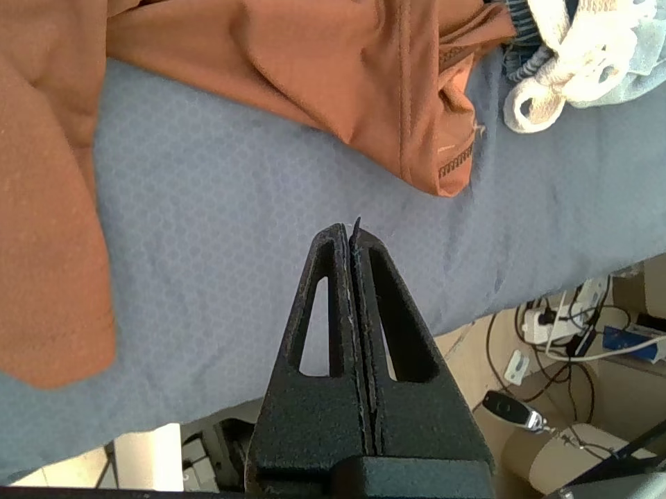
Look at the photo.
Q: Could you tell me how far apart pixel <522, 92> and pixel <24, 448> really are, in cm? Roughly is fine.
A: Roughly 39 cm.
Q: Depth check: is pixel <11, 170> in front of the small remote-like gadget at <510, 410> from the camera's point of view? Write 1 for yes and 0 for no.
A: 1
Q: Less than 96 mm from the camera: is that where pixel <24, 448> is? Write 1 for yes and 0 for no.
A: 0
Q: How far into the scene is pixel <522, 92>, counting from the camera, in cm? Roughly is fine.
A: Roughly 34 cm.
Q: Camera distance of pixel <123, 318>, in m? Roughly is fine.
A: Roughly 0.24 m.
